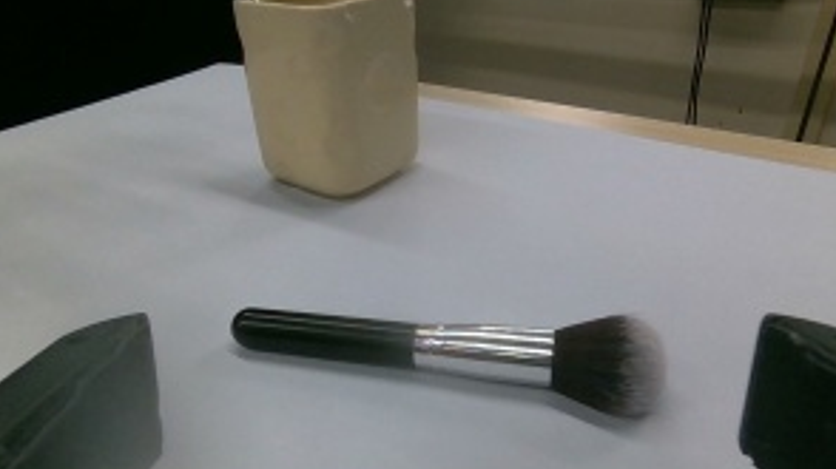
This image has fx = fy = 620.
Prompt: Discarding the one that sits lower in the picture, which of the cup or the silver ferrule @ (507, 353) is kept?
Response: The cup.

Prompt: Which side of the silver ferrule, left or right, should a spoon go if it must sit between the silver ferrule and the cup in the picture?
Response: Left.

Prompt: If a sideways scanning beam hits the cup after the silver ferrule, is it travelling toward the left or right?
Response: Left.

